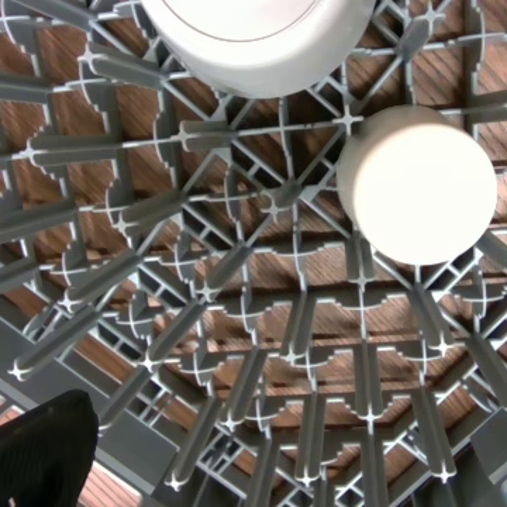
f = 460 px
width of the white cup: 6.9 cm
